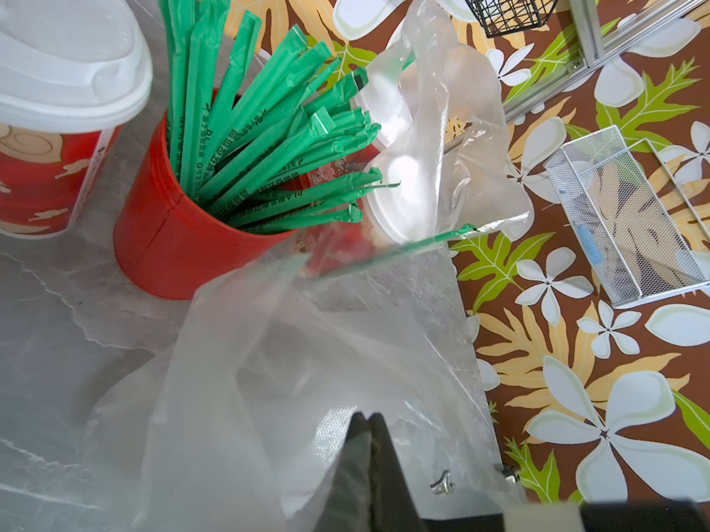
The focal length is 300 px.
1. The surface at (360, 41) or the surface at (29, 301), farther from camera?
I'd go with the surface at (360, 41).
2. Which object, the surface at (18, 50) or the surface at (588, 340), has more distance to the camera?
Farther: the surface at (588, 340)
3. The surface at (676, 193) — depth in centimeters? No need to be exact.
About 49 centimetres.
